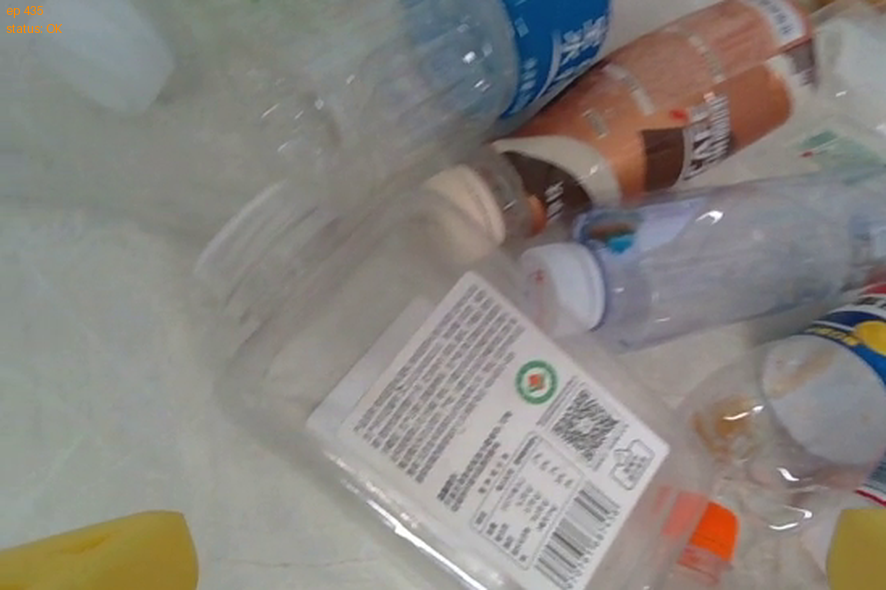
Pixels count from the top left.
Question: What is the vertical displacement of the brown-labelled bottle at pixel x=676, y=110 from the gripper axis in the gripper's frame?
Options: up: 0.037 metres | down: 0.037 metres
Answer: up: 0.037 metres

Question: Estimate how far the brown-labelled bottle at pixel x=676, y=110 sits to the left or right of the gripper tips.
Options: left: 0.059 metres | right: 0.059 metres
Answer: right: 0.059 metres

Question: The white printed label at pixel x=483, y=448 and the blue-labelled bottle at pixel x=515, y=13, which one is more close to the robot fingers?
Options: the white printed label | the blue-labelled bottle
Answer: the white printed label

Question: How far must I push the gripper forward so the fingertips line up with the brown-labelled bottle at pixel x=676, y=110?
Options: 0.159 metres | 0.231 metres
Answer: 0.159 metres

